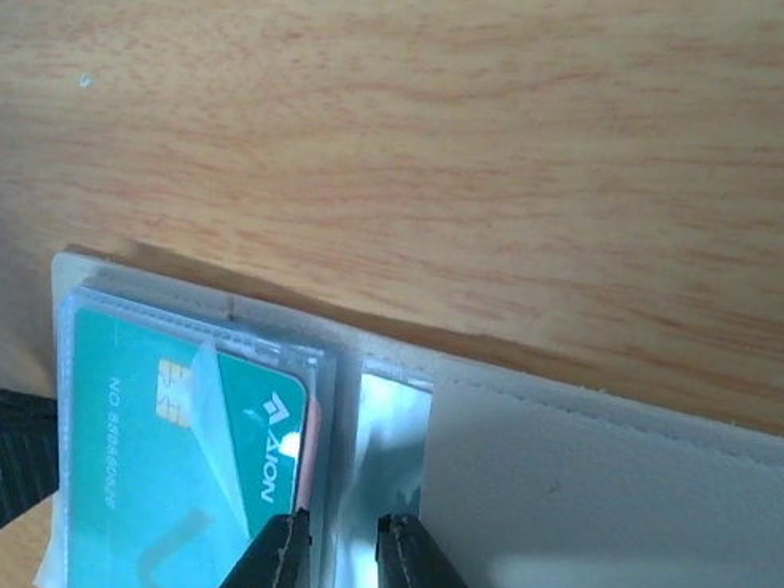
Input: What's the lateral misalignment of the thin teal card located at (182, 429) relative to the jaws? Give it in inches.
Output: 1.1 inches to the left
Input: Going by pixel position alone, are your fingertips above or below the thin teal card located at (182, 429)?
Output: Below
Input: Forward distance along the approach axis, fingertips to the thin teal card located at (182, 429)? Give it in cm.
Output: Around 1.9 centimeters
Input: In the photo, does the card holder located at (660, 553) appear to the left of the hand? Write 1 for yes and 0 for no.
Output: 0
